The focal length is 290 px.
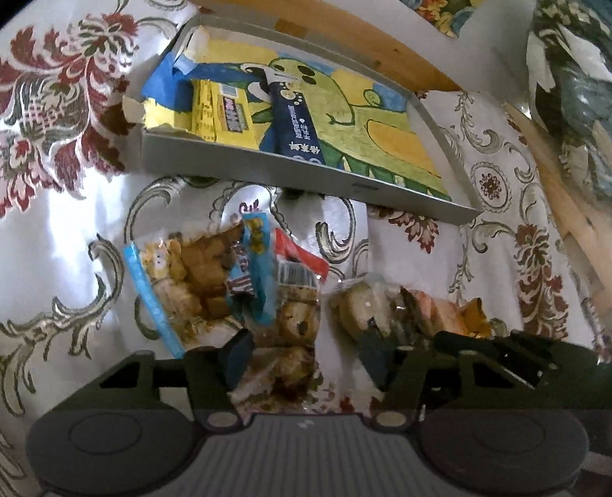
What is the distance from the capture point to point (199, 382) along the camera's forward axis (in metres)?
0.073

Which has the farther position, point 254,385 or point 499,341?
point 499,341

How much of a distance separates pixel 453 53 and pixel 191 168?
0.631m

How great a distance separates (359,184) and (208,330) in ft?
0.503

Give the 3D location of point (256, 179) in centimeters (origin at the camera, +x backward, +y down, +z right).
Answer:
(-20.5, -5.1, -3.6)

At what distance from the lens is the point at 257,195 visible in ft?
0.688

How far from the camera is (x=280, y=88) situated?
0.867 ft

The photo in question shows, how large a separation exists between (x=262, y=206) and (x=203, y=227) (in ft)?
0.163

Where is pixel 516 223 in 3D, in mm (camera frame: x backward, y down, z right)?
(-328, -40, 300)

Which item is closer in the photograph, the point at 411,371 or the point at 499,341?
the point at 411,371

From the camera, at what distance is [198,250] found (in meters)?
0.164

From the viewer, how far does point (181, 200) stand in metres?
0.193

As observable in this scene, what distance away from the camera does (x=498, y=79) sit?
532mm

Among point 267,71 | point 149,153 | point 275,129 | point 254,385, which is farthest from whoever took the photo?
point 267,71

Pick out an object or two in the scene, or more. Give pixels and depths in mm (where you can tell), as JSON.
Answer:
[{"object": "yellow packet", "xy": [223, 113], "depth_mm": 206}, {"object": "grey tray", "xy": [304, 179], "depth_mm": 211}, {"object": "dark blue packet", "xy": [295, 121], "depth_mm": 248}, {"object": "blue-edged bag", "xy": [180, 276], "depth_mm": 157}, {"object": "floral tablecloth", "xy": [64, 113]}]

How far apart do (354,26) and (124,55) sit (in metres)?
0.356

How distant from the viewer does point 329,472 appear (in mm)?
41

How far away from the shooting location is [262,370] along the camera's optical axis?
142mm
